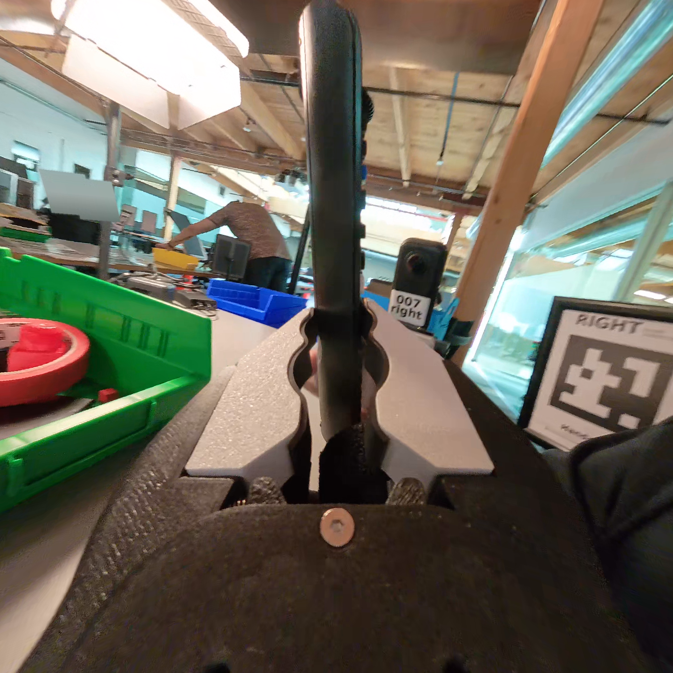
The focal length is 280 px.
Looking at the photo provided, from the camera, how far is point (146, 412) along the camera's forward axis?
20.6cm

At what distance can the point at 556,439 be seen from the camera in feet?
1.844

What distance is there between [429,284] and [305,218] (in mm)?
1478

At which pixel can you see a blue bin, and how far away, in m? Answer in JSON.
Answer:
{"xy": [255, 298], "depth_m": 1.077}

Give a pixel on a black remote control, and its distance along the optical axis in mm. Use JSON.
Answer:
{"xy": [333, 218], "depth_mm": 107}

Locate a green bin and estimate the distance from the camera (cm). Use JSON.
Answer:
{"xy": [109, 327], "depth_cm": 28.7}

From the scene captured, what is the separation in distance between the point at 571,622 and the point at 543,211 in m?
5.681

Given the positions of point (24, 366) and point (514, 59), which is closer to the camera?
point (24, 366)

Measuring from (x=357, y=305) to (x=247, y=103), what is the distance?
566.3cm

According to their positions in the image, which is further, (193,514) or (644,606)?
(644,606)

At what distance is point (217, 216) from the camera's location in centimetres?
217.2

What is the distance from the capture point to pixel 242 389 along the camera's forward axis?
0.278 feet

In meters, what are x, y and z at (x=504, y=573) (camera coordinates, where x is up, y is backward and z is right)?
(-0.037, -0.044, 0.026)

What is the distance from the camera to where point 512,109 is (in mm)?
3000

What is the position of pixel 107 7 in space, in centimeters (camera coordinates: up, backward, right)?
(48.4, -41.5, -33.6)

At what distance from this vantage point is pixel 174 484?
6.1 centimetres

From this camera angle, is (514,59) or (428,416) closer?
(428,416)

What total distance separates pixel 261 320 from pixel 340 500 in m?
0.738

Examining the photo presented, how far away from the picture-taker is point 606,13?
2011 millimetres

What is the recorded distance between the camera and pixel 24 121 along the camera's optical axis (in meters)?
4.781

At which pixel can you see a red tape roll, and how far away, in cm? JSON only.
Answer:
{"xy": [36, 357], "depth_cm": 24.4}
